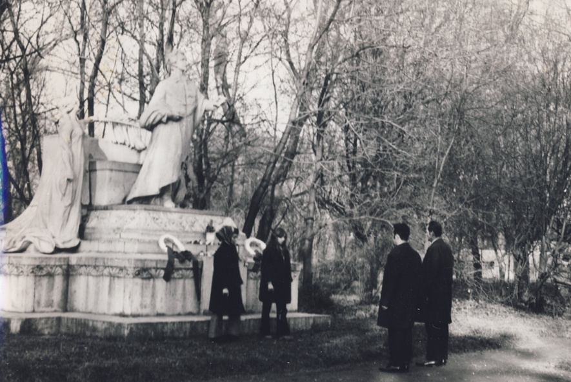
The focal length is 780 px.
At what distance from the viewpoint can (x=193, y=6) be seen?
68.5 feet

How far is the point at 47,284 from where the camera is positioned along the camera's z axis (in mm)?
12383

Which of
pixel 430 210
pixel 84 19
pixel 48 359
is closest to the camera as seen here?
pixel 48 359

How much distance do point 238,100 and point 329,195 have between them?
363 cm

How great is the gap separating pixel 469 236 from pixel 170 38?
9437 mm

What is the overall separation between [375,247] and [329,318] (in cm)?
683

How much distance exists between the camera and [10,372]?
8688mm

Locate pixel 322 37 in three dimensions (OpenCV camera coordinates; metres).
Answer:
(0.93, -3.90, 19.61)

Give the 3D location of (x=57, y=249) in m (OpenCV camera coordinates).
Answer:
(-3.80, 0.98, 12.89)

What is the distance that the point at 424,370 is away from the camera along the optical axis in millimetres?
10336

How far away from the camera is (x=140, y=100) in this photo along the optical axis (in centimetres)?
2111

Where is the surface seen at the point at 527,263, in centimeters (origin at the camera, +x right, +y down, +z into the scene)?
(621, 186, 1992)

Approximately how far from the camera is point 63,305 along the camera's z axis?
41.2 ft

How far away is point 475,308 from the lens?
1967cm

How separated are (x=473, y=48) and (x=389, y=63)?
7.21ft

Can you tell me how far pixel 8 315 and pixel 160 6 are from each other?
37.9 feet

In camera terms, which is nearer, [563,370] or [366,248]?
[563,370]

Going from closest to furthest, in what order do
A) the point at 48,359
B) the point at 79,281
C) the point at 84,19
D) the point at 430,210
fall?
the point at 48,359
the point at 79,281
the point at 430,210
the point at 84,19

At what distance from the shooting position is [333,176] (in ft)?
65.6

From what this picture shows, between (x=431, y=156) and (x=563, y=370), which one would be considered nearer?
(x=563, y=370)

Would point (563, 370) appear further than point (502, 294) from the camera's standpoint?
No

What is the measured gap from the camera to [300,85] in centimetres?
1875

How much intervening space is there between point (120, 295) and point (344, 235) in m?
12.2
